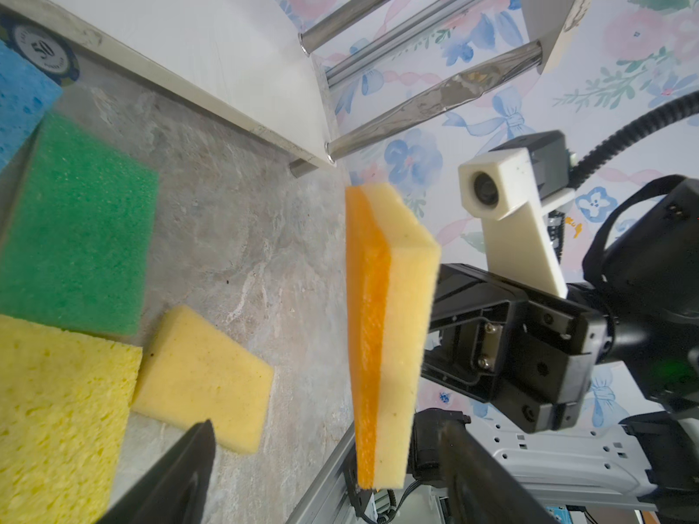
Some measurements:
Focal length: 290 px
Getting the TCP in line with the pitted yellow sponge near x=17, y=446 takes 13.4 centimeters left and 3.4 centimeters down.
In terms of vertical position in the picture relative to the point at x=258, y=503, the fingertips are further up.
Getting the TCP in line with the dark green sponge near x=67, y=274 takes 14.1 centimeters left and 1.3 centimeters up.
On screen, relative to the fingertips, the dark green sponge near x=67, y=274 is higher.
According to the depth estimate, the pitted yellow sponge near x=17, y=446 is 12.8 centimeters from the camera.
